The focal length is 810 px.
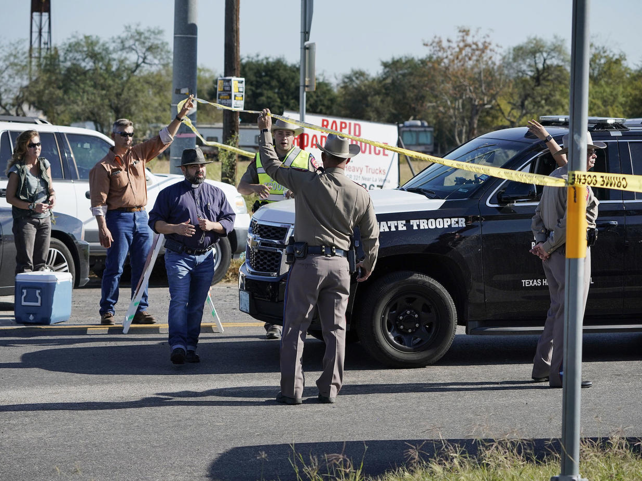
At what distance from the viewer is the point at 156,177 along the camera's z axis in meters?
11.5

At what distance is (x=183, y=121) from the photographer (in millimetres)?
7767

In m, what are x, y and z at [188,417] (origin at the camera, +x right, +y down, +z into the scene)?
(-0.89, 1.19, 5.46)

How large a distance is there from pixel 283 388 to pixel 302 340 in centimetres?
38

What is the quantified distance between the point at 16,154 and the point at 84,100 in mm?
56432

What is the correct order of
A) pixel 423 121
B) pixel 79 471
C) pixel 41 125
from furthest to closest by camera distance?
pixel 423 121 > pixel 41 125 > pixel 79 471

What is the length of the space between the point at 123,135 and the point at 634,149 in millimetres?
4767

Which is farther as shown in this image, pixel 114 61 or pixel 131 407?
pixel 114 61

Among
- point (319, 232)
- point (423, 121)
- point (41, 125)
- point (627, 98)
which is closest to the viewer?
point (319, 232)

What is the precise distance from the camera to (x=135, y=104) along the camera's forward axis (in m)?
62.8

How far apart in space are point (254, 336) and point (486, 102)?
59.5 metres

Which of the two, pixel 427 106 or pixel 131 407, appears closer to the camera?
pixel 131 407

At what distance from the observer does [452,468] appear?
4.25 meters

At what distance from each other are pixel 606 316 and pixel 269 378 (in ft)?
9.60

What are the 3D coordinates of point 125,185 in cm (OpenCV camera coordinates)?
(-194, -54, 806)

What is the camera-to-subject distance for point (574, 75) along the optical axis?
11.4 feet

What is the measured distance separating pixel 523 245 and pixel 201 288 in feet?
9.03

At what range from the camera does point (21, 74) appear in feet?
196

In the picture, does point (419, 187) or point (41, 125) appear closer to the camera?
point (419, 187)

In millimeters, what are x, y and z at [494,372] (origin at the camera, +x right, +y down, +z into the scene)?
(1465, 1116, 6842)

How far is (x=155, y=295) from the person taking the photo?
1043 cm

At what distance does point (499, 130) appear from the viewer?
25.2 ft

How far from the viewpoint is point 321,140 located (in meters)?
13.5
